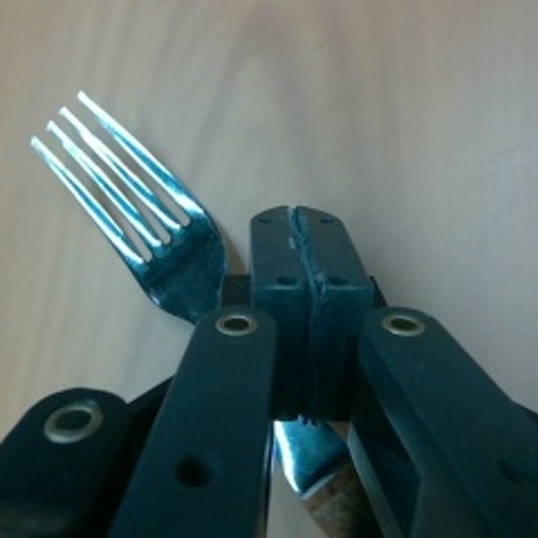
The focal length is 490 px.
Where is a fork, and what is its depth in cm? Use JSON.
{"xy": [171, 254], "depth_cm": 12.2}
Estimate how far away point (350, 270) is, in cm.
8.5
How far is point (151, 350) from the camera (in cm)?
11.9
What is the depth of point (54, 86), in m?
0.144
